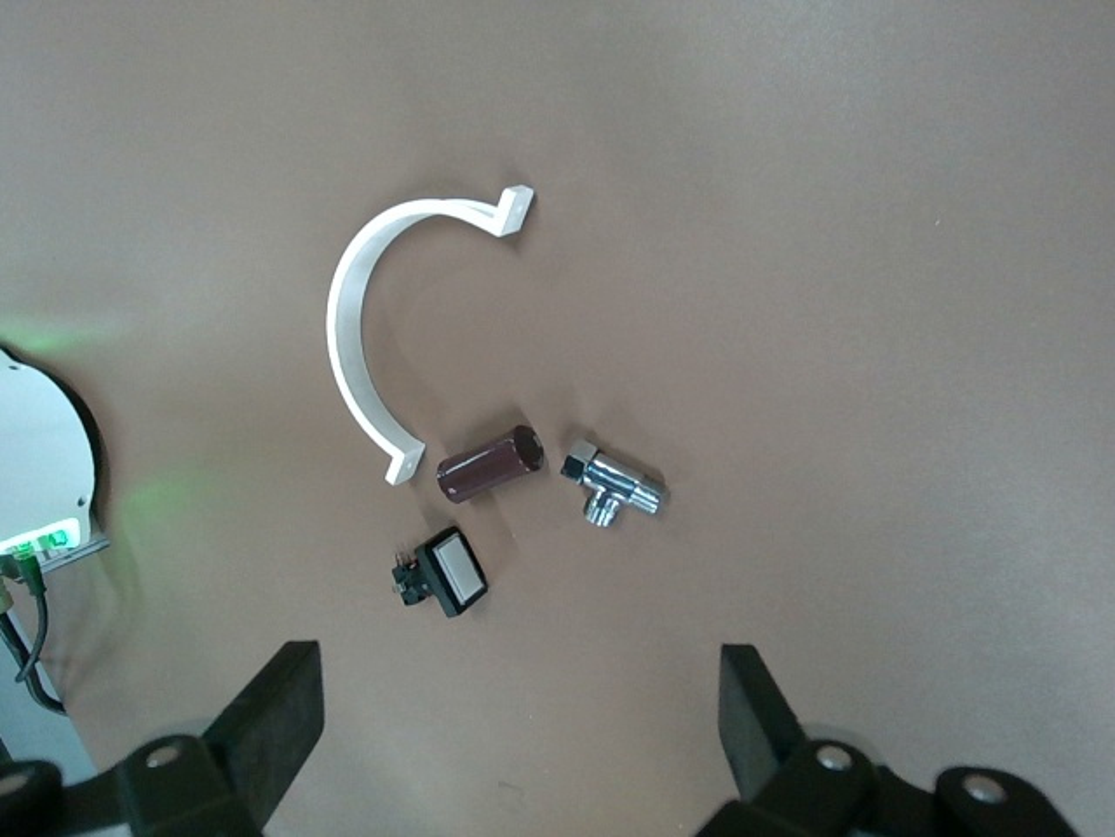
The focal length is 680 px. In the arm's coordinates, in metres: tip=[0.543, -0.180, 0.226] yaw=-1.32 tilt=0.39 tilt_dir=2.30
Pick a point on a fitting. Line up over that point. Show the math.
Fitting: pixel (617, 487)
Spot straight below the gripper: (688, 433)
Offset right in the image ≈ -0.036 m
Offset up in the image ≈ -0.030 m
Image right, in the arm's axes = (cos(yaw), sin(yaw)) = (cos(-1.32), sin(-1.32)) = (0.248, -0.969)
Image up, in the arm's axes = (-sin(yaw), cos(yaw)) = (0.969, 0.248)
Move = offset right × image right + offset up × image up = -0.036 × (0.248, -0.969) + (-0.030) × (0.969, 0.248) = (-0.038, 0.027) m
New position = tip + move = (0.543, -0.180) + (-0.038, 0.027) = (0.505, -0.153) m
Distance to move = √((-0.038)² + 0.027²) = 0.047 m
Lined up before the move (within 0.02 m)? 0.047 ≥ 0.02, so no
